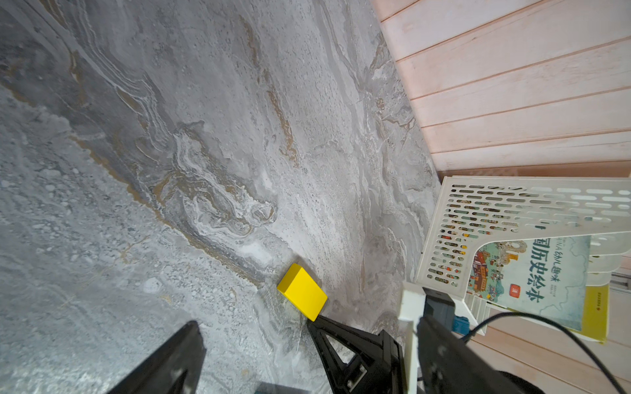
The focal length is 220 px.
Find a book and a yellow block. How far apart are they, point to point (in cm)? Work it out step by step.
Book: at (529, 275), depth ~ 39.8 cm
Yellow block: at (299, 288), depth ~ 22.6 cm
Gap across the image ~ 41.0 cm
Depth gap = 39.8 - 22.6 = 17.2 cm
Total distance = sqrt(gap across the image**2 + depth gap**2) = sqrt(41.0**2 + 17.2**2) = 44.5 cm
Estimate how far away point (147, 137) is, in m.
0.145
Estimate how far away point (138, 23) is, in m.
0.137
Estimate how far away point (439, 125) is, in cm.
42.7
